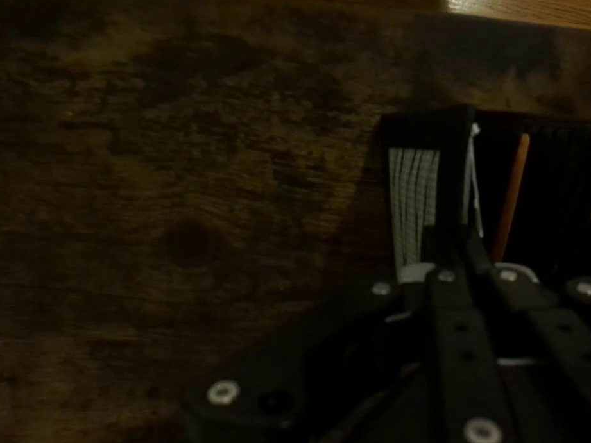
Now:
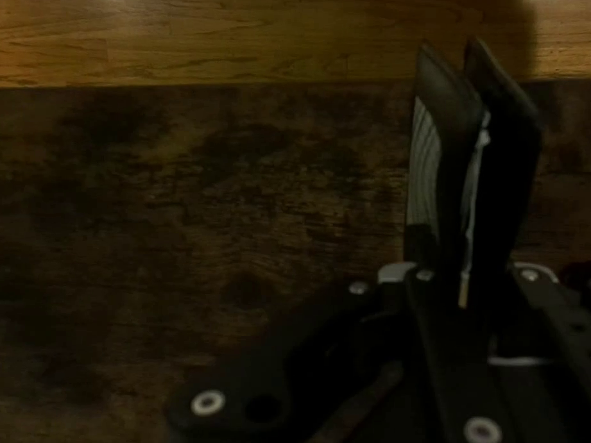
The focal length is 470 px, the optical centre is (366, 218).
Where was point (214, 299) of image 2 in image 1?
[143, 253]
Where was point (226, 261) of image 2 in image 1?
[165, 204]
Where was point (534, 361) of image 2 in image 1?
on the gripper
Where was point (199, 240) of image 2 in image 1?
[130, 176]
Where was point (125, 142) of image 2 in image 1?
[38, 37]
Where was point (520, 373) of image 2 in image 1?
on the gripper
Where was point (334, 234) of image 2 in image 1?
[306, 178]
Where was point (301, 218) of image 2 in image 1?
[268, 156]
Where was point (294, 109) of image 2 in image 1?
[271, 23]
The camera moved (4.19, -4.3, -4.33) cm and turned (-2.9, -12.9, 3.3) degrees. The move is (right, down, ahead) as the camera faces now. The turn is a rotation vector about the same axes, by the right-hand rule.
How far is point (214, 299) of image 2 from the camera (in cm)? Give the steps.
In image 1: (143, 253)
Lens distortion: small
Without the rotation = (143, 253) rotated by (2.9, 12.9, -3.3) degrees = (264, 236)
Shift in y = 236 - 299 = -63 px
Pixels from centre = 236 - 218 = 18 px
Depth = (focal length · move down - pixels from centre · move ahead) / shift = (470 · (-4.3) - 18 · (-4.33)) / (-63) = (-2021 - (-77.94)) / (-63) = -1943.06 / (-63) = 30.8 cm
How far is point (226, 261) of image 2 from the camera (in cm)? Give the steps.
In image 1: (165, 204)
Lens distortion: small
Without the rotation = (165, 204) rotated by (2.9, 12.9, -3.3) degrees = (280, 190)
Shift in y = 190 - 261 = -71 px
Pixels from centre = 190 - 218 = -28 px
Depth = (focal length · move down - pixels from centre · move ahead) / shift = (470 · (-4.3) - (-28) · (-4.33)) / (-71) = (-2021 - 121.24) / (-71) = -2142.24 / (-71) = 30.2 cm
